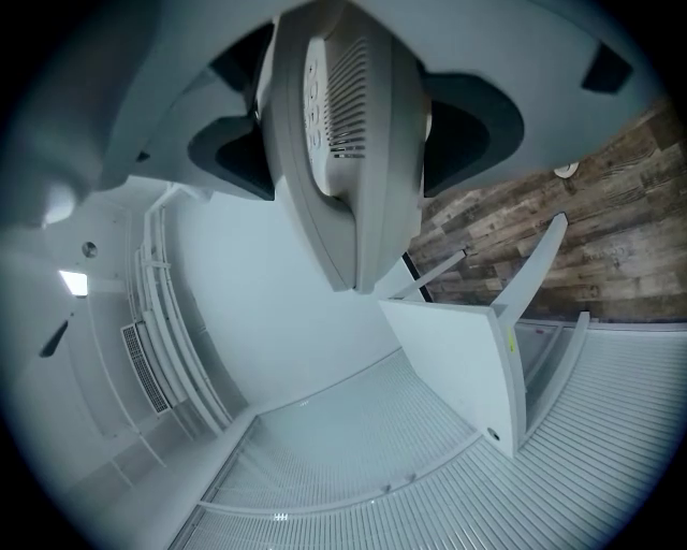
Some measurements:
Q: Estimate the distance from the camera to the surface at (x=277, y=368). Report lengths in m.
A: Roughly 1.47 meters
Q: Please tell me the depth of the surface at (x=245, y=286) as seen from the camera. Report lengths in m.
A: Roughly 1.63 meters
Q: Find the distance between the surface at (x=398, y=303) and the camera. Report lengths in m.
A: Roughly 0.65 meters
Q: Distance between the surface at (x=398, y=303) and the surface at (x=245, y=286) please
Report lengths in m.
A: Roughly 1.64 meters
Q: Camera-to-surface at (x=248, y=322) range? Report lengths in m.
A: Roughly 1.57 meters
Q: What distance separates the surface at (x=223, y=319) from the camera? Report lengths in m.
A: Roughly 1.59 meters
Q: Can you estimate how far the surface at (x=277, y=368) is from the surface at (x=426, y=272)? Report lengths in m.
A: Roughly 1.88 meters
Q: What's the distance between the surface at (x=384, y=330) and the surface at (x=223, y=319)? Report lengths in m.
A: Roughly 1.78 meters
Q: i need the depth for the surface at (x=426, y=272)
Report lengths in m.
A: Roughly 1.65 meters
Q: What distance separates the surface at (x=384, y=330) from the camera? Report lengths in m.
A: Roughly 1.53 meters
